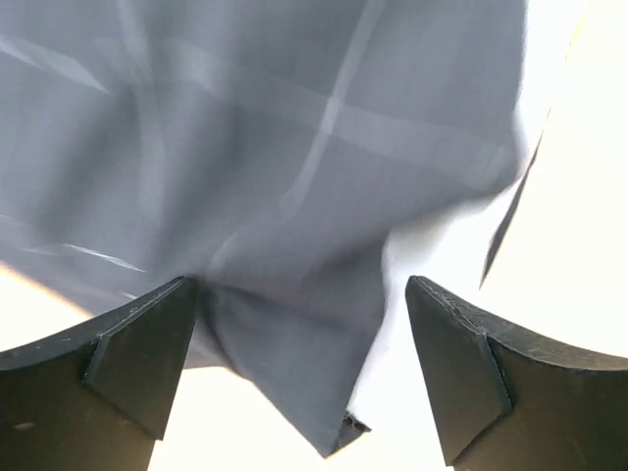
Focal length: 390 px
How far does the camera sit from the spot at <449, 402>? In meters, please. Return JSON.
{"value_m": 0.106}

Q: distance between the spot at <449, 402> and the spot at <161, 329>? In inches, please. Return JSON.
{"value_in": 3.4}

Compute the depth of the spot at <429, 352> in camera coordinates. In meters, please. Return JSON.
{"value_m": 0.125}

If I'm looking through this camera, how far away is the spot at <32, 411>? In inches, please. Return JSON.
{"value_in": 2.5}

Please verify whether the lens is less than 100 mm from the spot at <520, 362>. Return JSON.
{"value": true}

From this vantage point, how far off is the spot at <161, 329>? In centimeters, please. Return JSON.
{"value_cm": 11.6}

